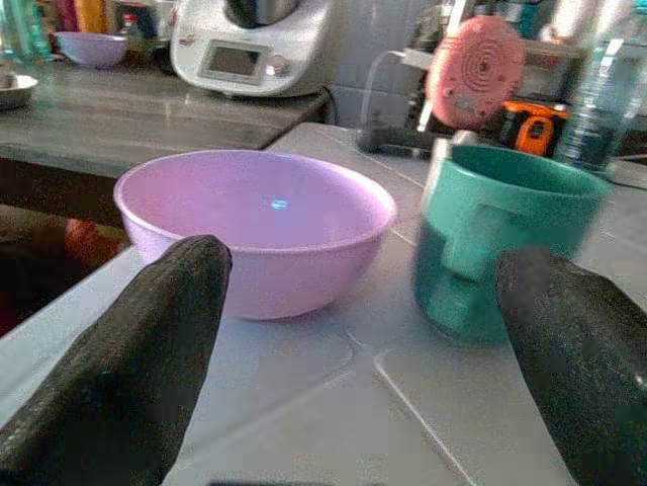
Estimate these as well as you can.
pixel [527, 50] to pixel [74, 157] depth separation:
19.3 cm
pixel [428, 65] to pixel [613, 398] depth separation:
65.9 cm
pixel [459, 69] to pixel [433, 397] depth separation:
39.1 cm
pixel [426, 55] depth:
72.5 cm
